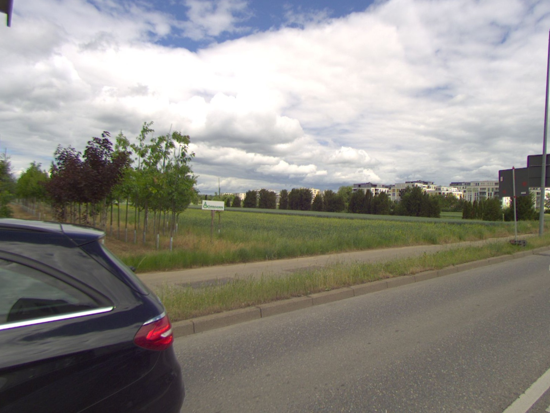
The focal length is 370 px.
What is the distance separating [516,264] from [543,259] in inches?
86.8

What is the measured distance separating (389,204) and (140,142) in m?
56.1

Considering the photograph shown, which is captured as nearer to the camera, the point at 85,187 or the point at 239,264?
the point at 239,264

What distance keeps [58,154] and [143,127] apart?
5.22 meters

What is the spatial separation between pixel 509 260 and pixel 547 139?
1035cm

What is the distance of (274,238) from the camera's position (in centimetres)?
1754

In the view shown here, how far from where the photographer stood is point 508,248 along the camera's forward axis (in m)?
11.8

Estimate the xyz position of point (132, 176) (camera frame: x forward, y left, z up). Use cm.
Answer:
(2003, 763, 153)

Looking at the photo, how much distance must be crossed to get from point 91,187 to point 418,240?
18.0 m

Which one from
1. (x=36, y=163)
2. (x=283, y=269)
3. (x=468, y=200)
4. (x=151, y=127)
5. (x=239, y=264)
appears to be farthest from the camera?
(x=468, y=200)

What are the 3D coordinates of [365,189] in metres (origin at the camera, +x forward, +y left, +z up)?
(72.87, -18.14, 3.17)

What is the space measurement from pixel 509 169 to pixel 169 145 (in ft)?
46.1

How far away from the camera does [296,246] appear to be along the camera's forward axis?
15.9m

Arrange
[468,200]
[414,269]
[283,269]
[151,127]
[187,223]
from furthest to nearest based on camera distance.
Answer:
[468,200], [187,223], [151,127], [283,269], [414,269]

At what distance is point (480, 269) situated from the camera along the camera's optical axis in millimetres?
9018

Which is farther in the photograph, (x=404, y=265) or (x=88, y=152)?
(x=88, y=152)

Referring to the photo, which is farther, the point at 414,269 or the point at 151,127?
the point at 151,127

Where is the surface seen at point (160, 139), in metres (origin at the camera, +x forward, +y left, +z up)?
(16.76, 5.16, 2.87)

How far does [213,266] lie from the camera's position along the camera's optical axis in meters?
12.9

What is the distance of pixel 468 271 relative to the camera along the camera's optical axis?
8.72m

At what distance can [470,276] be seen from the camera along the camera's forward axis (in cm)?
813

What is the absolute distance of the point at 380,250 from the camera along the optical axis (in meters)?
18.2

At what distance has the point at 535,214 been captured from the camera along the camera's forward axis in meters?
48.8
